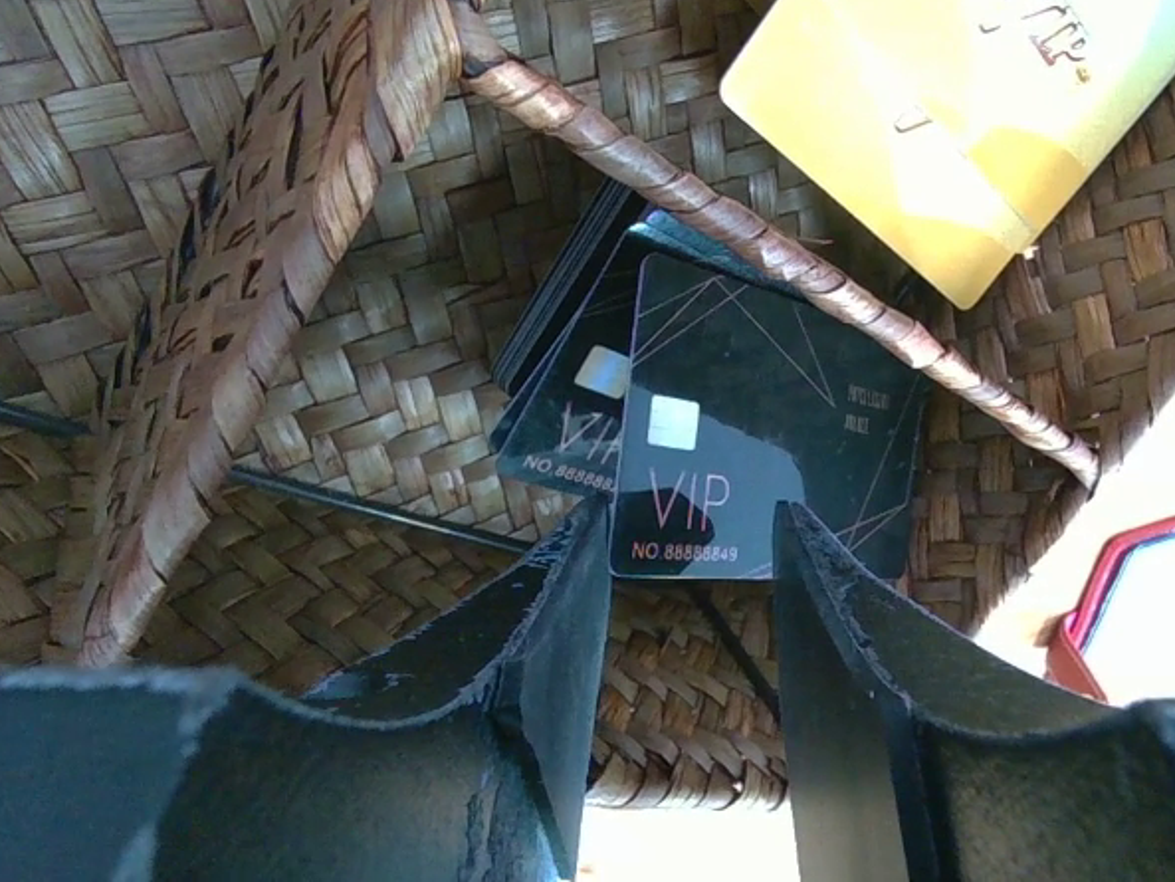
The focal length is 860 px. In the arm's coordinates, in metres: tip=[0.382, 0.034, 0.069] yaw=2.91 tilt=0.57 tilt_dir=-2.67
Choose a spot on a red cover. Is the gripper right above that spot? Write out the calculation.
Red cover: pixel (1065, 655)
Where the gripper would land: (648, 460)
Gap right in the picture ≈ 0.214 m
Gap up in the picture ≈ -0.188 m
Picture right, in the arm's axes = (cos(yaw), sin(yaw)) = (cos(2.91), sin(2.91)) = (-0.973, 0.230)
Picture up, in the arm's axes = (-sin(yaw), cos(yaw)) = (-0.230, -0.973)
Move = gap right × picture right + gap up × picture up = 0.214 × (-0.973, 0.230) + (-0.188) × (-0.230, -0.973) = (-0.165, 0.232) m
New position = tip + move = (0.382, 0.034) + (-0.165, 0.232) = (0.217, 0.266) m
Length of the move = √((-0.165)² + 0.232²) = 0.285 m
Lined up (within 0.02 m)? 0.285 ≥ 0.02, so no
